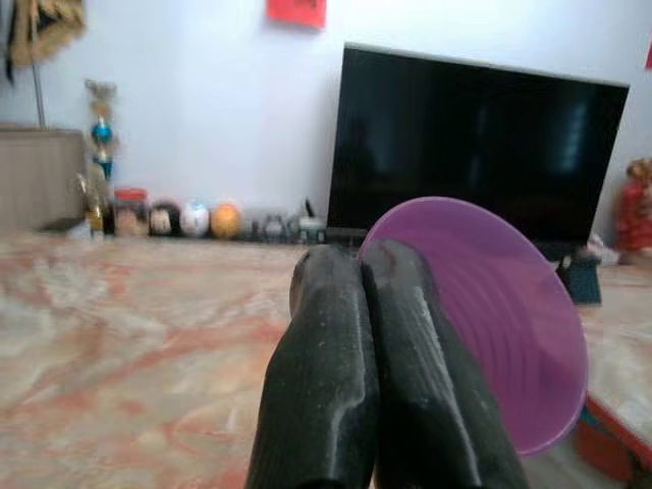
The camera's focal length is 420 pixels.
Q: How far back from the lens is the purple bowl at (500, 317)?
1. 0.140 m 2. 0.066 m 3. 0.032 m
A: 1.
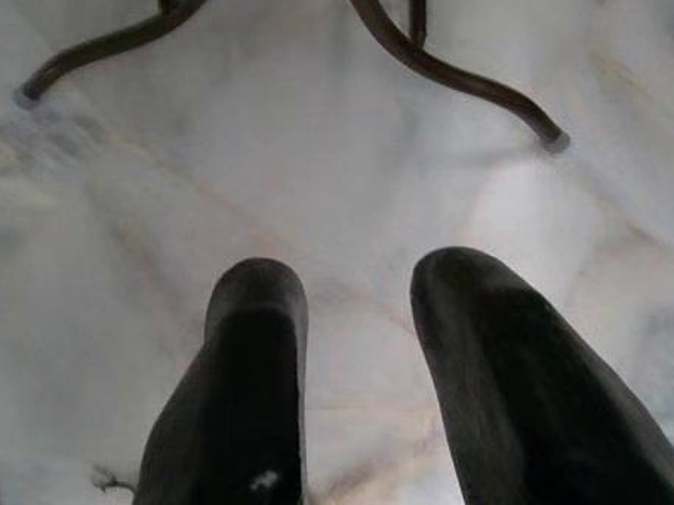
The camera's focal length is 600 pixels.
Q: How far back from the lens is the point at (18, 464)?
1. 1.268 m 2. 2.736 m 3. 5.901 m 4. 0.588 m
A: 4.
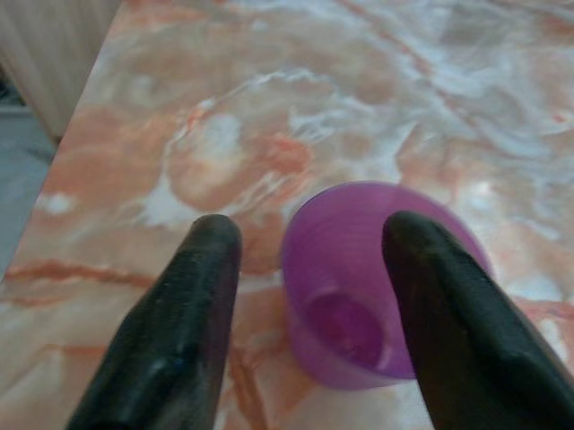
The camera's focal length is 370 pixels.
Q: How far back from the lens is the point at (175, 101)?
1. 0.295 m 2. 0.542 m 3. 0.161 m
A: 1.
